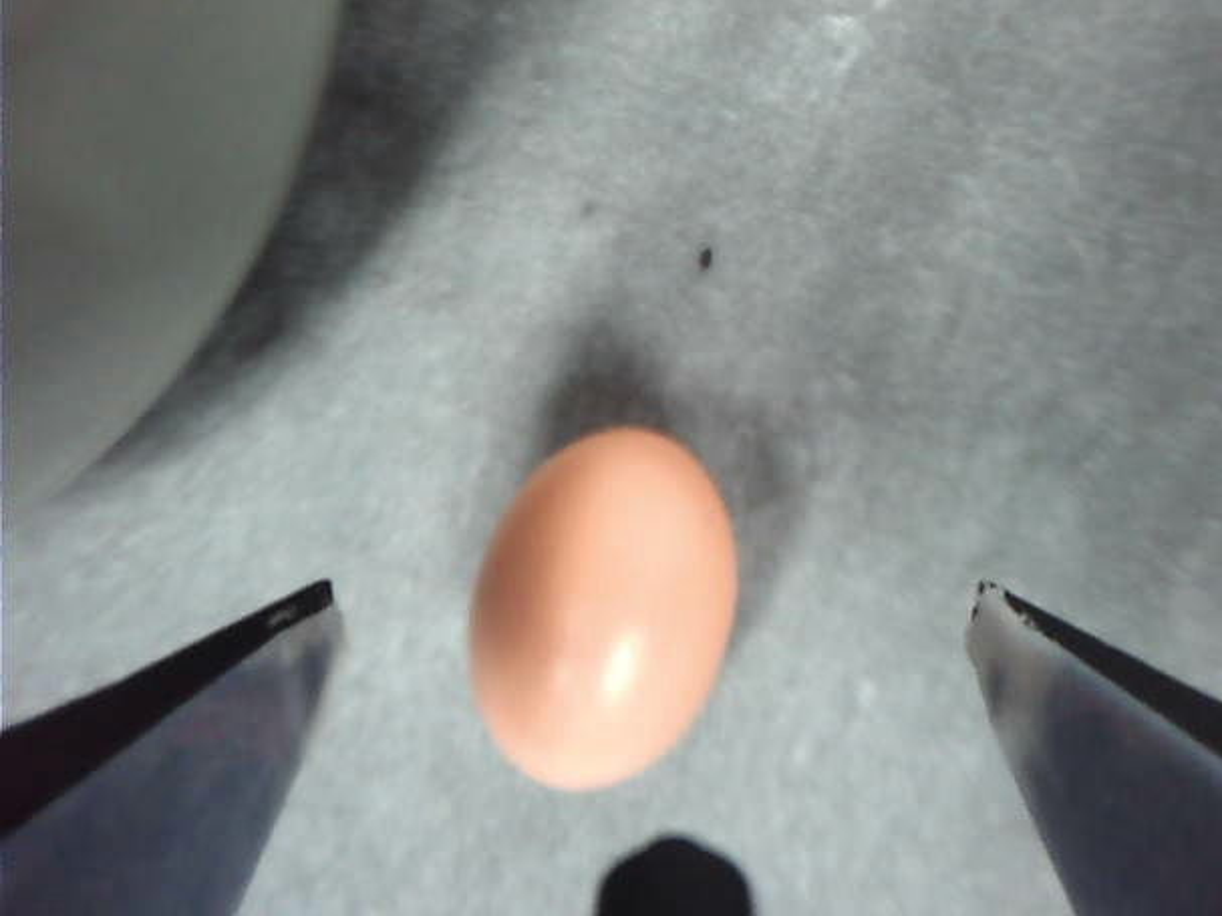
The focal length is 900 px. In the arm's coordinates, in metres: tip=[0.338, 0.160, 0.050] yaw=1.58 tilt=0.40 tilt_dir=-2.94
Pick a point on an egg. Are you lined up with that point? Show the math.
Egg: pixel (606, 602)
Going straight down, the gripper lands at: (662, 598)
Gap right in the image ≈ -0.008 m
Gap up in the image ≈ -0.001 m
Image right, in the arm's axes = (cos(yaw), sin(yaw)) = (cos(1.58), sin(1.58)) = (-0.009, 1.000)
Image up, in the arm's axes = (-sin(yaw), cos(yaw)) = (-1.000, -0.009)
Move = gap right × image right + gap up × image up = -0.008 × (-0.009, 1.000) + (-0.001) × (-1.000, -0.009) = (0.001, -0.008) m
New position = tip + move = (0.338, 0.160) + (0.001, -0.008) = (0.339, 0.152) m
Distance to move = √(0.001² + (-0.008)²) = 0.008 m
Lined up (within 0.02 m)? 0.008 < 0.02, so yes
